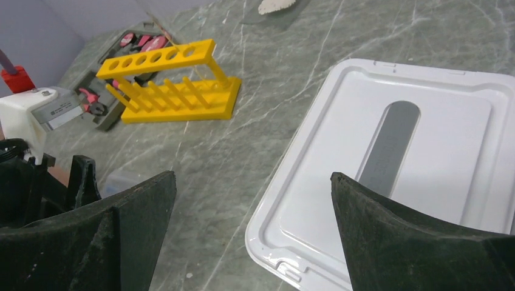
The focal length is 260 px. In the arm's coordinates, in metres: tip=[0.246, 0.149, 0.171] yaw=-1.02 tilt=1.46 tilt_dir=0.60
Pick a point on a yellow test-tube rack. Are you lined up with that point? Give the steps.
Yellow test-tube rack: pixel (199, 106)
Spot straight below the gripper: (313, 238)
Offset right in the picture ≈ -0.162 m
Offset up in the picture ≈ 0.219 m
Picture right, in the arm's axes = (cos(yaw), sin(yaw)) = (cos(-1.02), sin(-1.02)) = (0.523, -0.852)
Picture up, in the arm's axes = (-sin(yaw), cos(yaw)) = (0.852, 0.523)
Move = offset right · picture right + offset up · picture up = -0.162 · (0.523, -0.852) + 0.219 · (0.852, 0.523) = (0.102, 0.253) m
New position = tip + move = (0.246, 0.149) + (0.102, 0.253) = (0.348, 0.402) m
Length of the move = √(0.102² + 0.253²) = 0.273 m
Lined up (within 0.02 m)? 0.273 ≥ 0.02, so no
